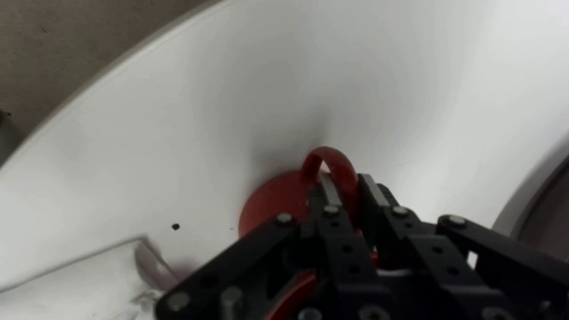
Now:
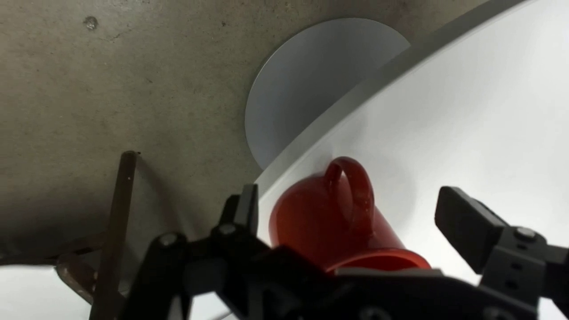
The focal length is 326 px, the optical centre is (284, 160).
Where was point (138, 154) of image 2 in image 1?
[8, 115]
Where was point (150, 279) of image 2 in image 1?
on the gripper
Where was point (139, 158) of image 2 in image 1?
[7, 121]
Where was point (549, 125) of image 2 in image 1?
[460, 104]
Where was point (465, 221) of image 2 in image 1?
on the gripper
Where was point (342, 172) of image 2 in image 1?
moved
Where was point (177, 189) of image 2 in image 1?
hidden
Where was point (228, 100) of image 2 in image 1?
hidden
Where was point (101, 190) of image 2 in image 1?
out of view
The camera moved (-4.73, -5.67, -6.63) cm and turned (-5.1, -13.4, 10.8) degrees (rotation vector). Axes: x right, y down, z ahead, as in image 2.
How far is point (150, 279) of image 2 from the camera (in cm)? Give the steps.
In image 1: it moves with the camera, so can't triangulate
Depth by eye: about 8.9 cm
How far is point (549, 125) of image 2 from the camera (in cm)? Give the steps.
In image 1: (460, 104)
Lens distortion: small
With the camera's turn undone = (460, 104) rotated by (5.1, 13.4, -10.8) degrees = (561, 14)
Parallax in y = 14 - 125 = -111 px
Pixels from centre = 14 - 160 = -146 px
Depth = (focal length * move down - pixels from centre * move ahead) / parallax = (326 * (-5.67) - (-146) * (-6.63)) / (-111) = (-1848.42 - 967.98) / (-111) = -2816.4 / (-111) = 25.4 cm
